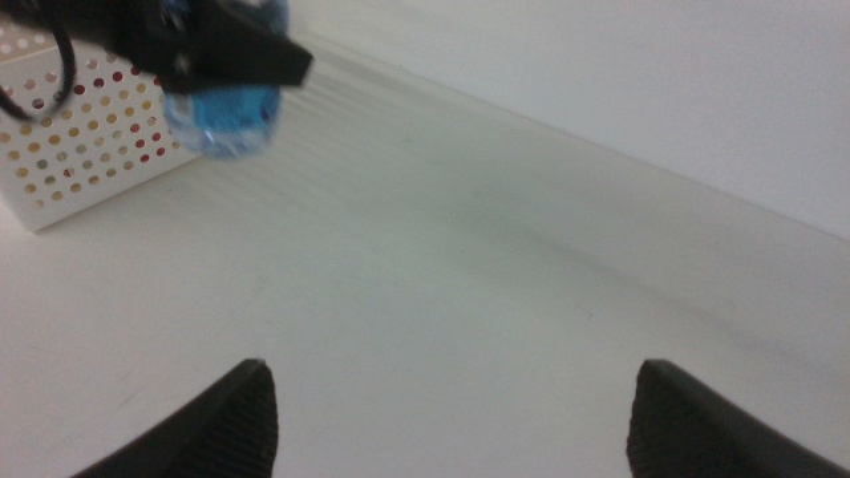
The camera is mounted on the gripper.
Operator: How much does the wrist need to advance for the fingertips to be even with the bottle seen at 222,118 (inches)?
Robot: 8.4 in
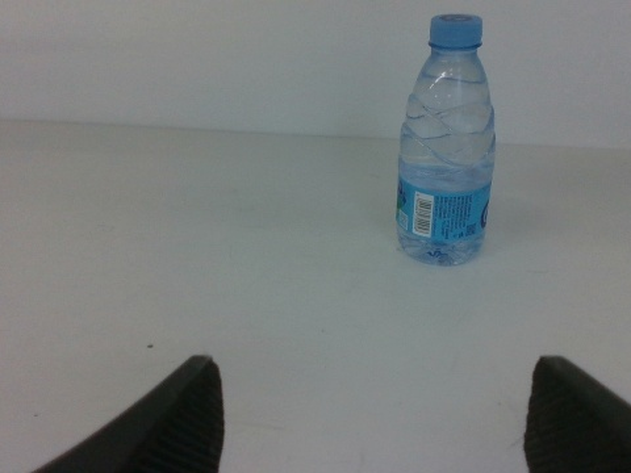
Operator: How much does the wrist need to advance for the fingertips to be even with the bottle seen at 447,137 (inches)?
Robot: 10.8 in
